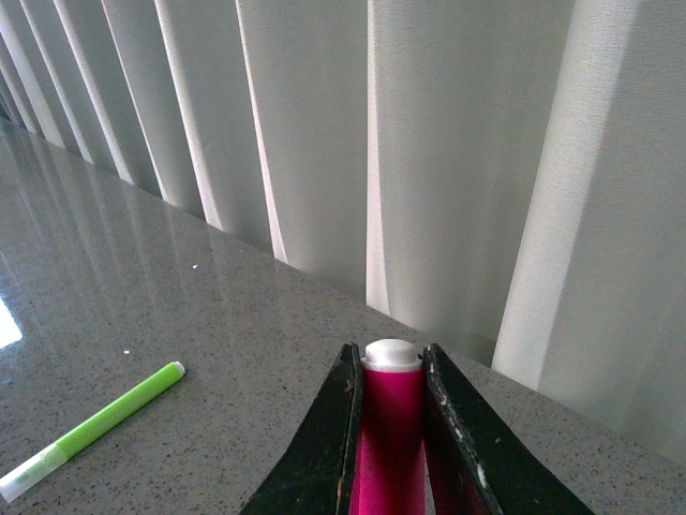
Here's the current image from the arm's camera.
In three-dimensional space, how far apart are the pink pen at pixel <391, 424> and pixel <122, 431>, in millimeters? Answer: 310 millimeters
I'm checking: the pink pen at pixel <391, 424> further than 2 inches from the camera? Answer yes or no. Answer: yes
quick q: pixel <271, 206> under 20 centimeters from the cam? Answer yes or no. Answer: no
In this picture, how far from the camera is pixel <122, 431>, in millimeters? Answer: 322 millimeters
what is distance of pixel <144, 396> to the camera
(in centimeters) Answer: 33.9 centimeters
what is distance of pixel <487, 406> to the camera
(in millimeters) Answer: 77 millimeters
